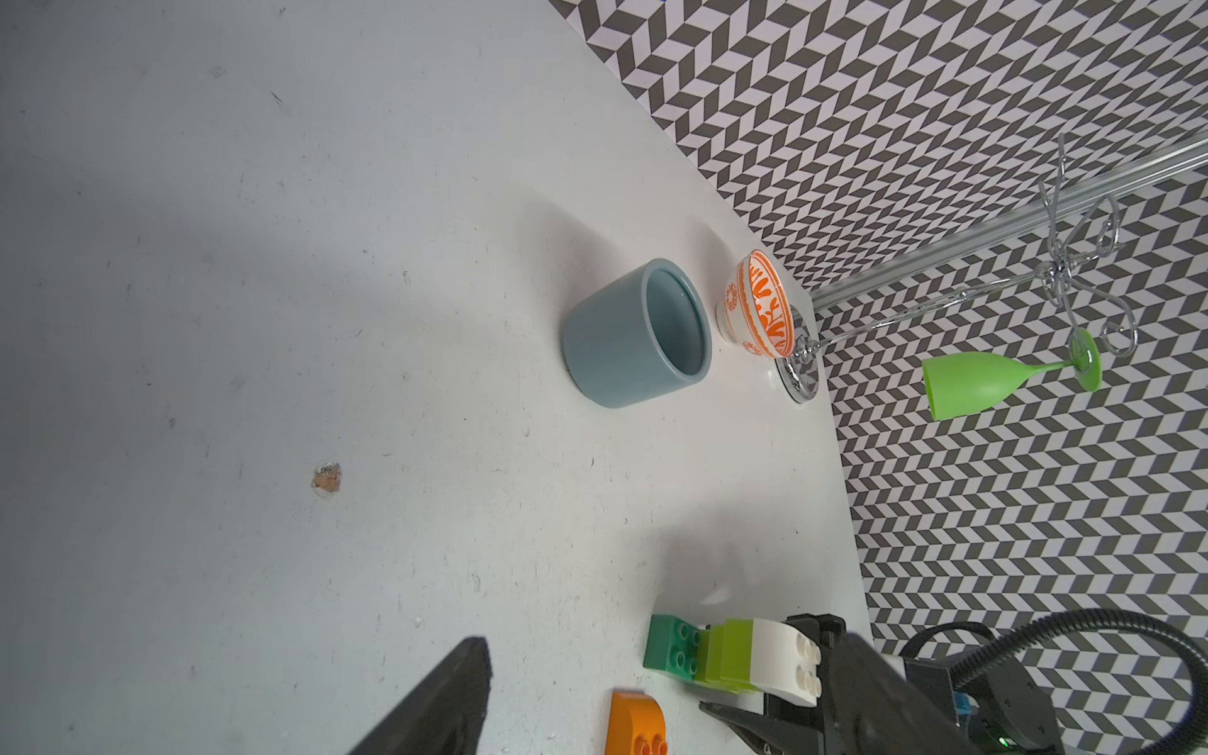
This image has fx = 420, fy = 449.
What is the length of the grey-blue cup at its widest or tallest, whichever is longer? About 10.1cm
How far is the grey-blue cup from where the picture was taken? About 24.5cm
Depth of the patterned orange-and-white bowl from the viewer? About 43.0cm
